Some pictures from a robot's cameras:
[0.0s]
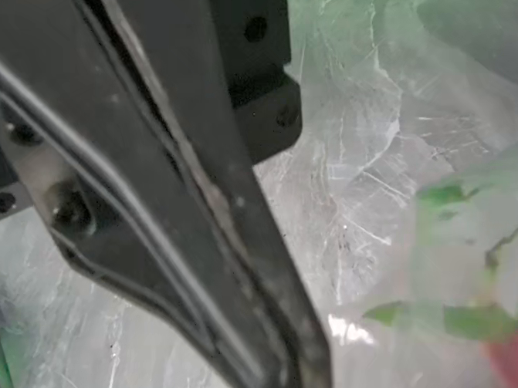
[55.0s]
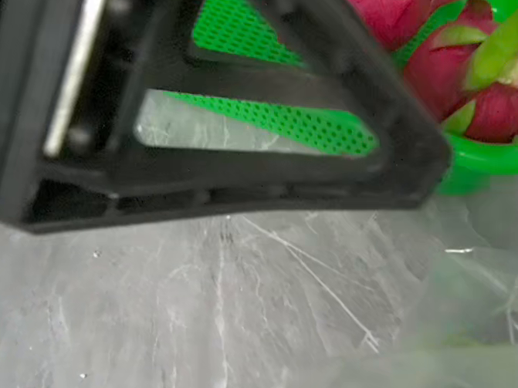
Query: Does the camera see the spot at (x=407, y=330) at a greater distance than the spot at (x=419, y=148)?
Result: yes
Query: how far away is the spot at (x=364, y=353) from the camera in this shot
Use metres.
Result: 0.331
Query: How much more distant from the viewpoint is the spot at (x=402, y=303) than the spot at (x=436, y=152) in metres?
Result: 0.225
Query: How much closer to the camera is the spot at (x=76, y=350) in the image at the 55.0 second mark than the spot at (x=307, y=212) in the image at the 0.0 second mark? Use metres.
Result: 0.097
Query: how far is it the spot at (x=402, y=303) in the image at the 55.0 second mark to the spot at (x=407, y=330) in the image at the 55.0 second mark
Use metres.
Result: 0.017
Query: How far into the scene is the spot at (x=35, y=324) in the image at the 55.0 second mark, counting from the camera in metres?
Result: 0.348
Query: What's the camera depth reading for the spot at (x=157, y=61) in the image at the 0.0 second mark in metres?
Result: 0.083
